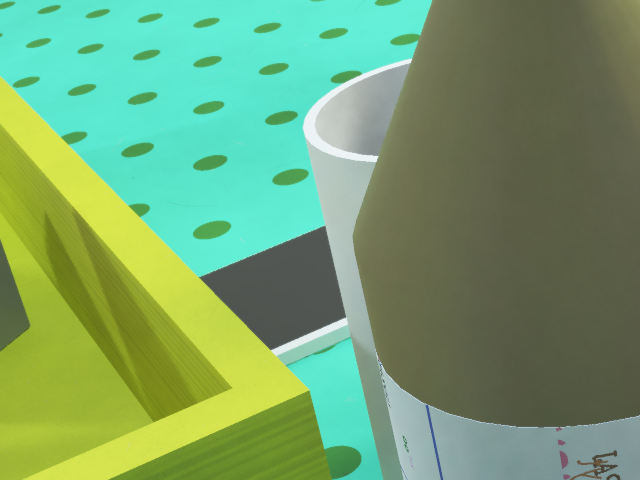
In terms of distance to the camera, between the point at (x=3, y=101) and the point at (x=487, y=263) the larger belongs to the point at (x=3, y=101).
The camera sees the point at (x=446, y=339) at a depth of 211 millimetres.
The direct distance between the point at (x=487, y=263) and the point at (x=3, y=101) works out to 378 millimetres.
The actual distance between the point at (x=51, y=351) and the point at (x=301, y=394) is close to 214 millimetres.
